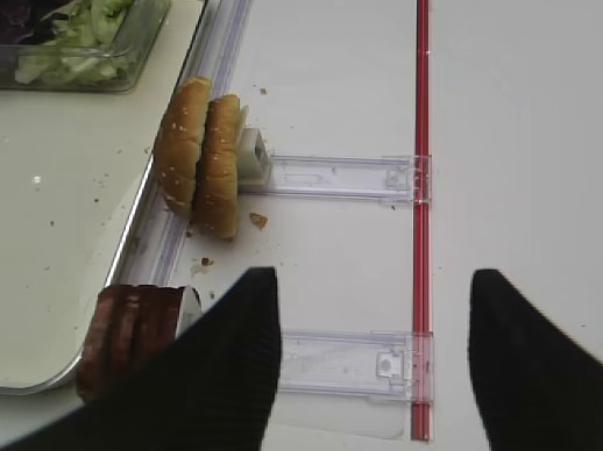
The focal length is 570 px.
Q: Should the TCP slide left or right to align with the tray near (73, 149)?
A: Left.
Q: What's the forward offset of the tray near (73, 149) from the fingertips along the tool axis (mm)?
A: Around 295 mm.
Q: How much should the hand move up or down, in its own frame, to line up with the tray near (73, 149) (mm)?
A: Down: 76 mm.
